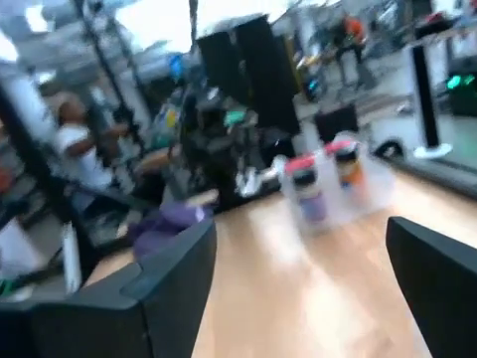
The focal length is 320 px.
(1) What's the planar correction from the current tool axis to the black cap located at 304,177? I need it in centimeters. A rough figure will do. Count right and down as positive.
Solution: (5, 14)
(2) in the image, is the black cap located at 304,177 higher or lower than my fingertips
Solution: higher
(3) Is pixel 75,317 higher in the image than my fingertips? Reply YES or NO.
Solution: NO
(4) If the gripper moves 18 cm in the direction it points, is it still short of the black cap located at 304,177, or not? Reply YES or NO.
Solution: YES
